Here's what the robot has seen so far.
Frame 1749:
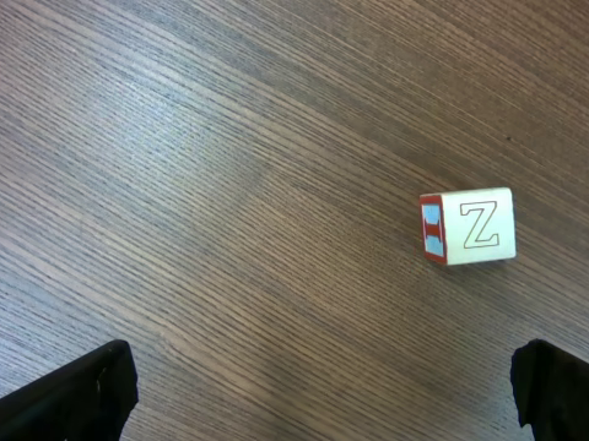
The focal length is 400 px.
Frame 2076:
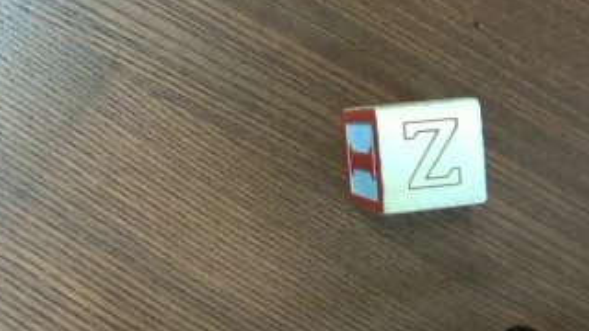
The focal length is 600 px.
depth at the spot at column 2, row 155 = 17.3 cm
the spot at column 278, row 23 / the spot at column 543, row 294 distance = 12.8 cm
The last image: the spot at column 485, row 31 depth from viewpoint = 20.6 cm
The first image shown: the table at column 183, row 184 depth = 18.8 cm
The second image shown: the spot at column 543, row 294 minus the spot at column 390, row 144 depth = 4.8 cm
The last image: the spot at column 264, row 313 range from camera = 19.4 cm
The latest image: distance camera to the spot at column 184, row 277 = 18.8 cm
